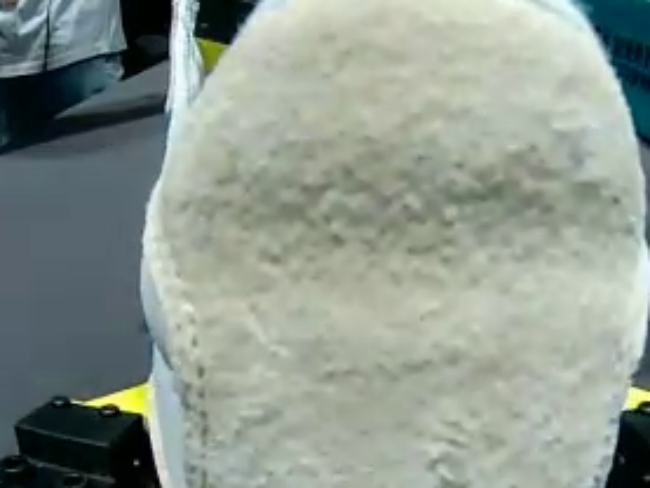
Q: Depth reading at point [12, 425]?
A: 5.3in
Q: What's the depth of point [8, 482] in this frame?
A: 2.4in
Q: Give me the range from the camera to point [57, 322].
A: 7.3in
Q: Point [214, 144] — depth?
A: 2.0in
Q: Range to point [5, 116]?
A: 41.0in
Q: Looking at this photo, would you say point [113, 381] is nearer to the camera than point [280, 85]? Return a boolean.
A: false
Q: Judging from the image, how far is point [113, 381] from point [5, 116]?
A: 47.3in
